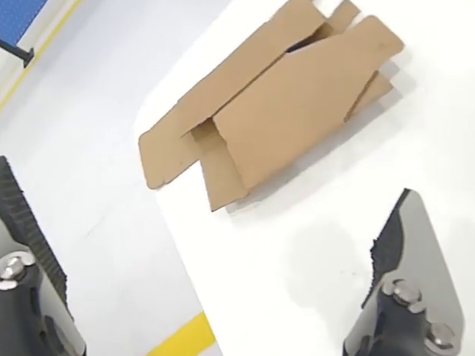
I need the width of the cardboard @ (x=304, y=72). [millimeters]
Approximately 169 millimeters.
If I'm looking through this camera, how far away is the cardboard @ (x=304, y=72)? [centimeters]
About 26.3 centimeters.
